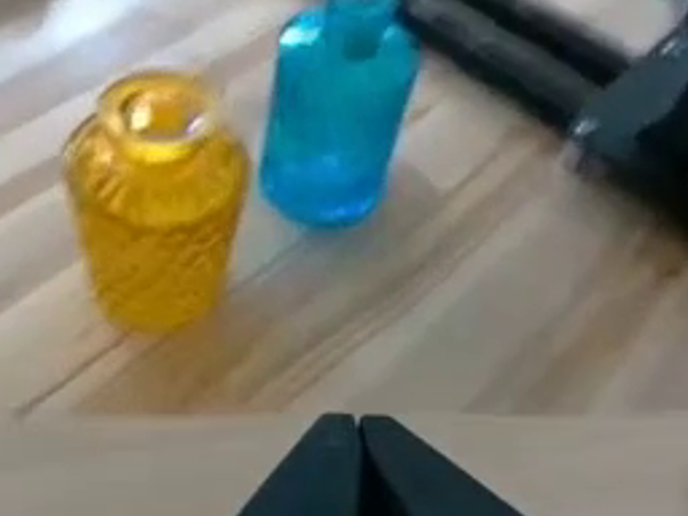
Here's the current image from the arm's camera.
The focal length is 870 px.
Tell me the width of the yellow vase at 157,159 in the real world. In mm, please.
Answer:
Approximately 69 millimetres.
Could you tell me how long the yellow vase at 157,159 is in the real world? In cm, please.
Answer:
Approximately 10.3 centimetres.
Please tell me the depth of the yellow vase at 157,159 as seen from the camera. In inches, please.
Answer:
Approximately 12.4 inches.
